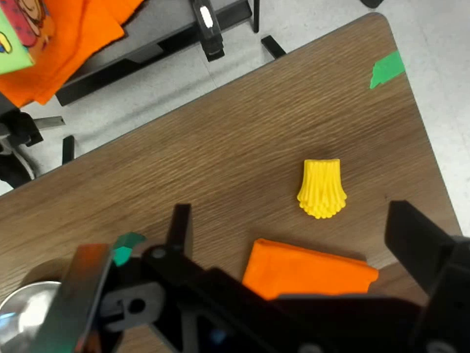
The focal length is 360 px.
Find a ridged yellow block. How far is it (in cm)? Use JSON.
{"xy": [321, 197], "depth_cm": 40.2}
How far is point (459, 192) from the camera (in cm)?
115.8
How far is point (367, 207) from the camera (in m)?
0.43
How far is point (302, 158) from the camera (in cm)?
41.3
